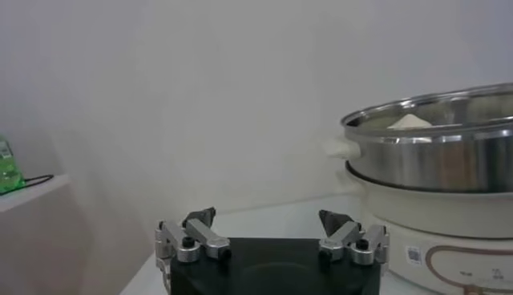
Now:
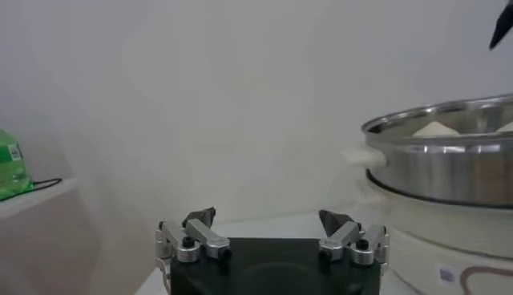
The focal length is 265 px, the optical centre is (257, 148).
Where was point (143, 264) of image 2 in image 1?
[137, 257]
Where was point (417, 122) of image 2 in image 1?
[393, 115]
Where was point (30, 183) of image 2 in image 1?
[22, 180]
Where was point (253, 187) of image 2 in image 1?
[242, 179]
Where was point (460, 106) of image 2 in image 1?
[432, 99]
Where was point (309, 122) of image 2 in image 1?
[295, 115]
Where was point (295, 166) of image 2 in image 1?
[282, 158]
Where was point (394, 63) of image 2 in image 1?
[375, 58]
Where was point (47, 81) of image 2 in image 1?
[34, 78]
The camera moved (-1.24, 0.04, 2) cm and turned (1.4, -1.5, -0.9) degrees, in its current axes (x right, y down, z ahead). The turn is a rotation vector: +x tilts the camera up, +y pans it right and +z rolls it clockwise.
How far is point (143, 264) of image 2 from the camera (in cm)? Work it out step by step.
In image 1: (137, 257)
Lens distortion: small
With the camera's turn undone = (137, 257) rotated by (-1.4, 1.5, 0.9) degrees = (142, 261)
Parallax in y = 261 - 264 = -3 px, too small to triangulate
Estimated depth: about 78.6 cm
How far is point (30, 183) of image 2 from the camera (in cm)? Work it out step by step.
In image 1: (22, 180)
Lens distortion: small
With the camera's turn undone = (22, 180) rotated by (-1.4, 1.5, 0.9) degrees = (33, 182)
Parallax in x = 33 - 30 = 3 px, too small to triangulate
Estimated depth: about 57.3 cm
